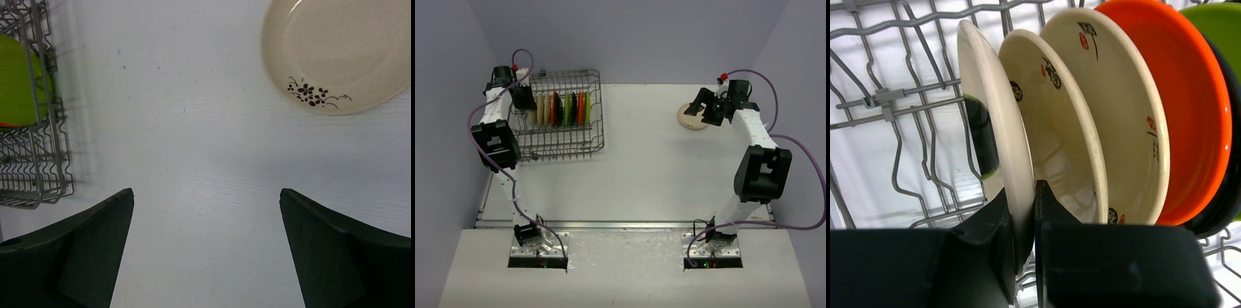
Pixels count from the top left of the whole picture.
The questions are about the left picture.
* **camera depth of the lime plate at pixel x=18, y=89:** 422 mm
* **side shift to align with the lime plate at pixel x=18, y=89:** left: 316 mm
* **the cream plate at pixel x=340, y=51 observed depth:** 235 mm
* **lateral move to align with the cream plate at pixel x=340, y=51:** right: 127 mm
